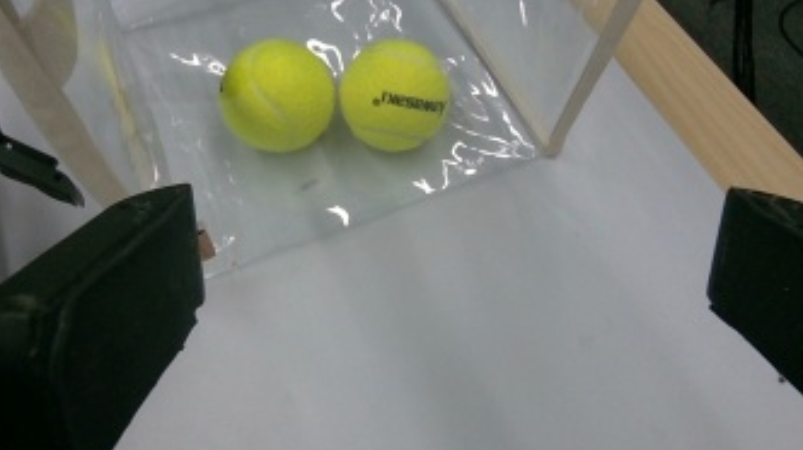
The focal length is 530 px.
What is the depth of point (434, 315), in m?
0.29
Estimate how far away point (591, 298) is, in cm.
30.3
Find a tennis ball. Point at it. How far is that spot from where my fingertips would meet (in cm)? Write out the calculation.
Where the fingertips would meet: pixel (451, 201), depth ≈ 11.2 cm
Tennis ball: pixel (276, 95), depth ≈ 28.5 cm
Ahead = object depth - fingertip depth = 28.5 - 11.2 = 17.3 cm
Right of the fingertips ≈ -8.1 cm
Down from the fingertips ≈ -4.7 cm
Straight-line distance = sqrt(ahead^2 + right^2 + down^2) = sqrt(17.3^2 + (-8.1)^2 + (-4.7)^2) = 19.7 cm
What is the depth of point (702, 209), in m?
0.34
